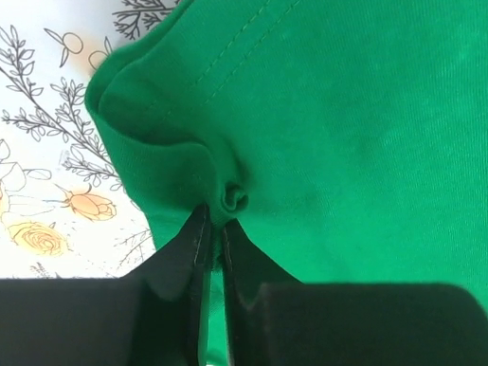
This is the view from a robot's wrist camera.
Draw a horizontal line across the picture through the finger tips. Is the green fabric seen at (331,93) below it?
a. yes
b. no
b

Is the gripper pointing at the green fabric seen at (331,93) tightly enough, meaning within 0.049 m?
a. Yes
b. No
b

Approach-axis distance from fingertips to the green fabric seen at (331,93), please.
0.010 m

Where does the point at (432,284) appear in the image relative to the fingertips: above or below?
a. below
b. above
a

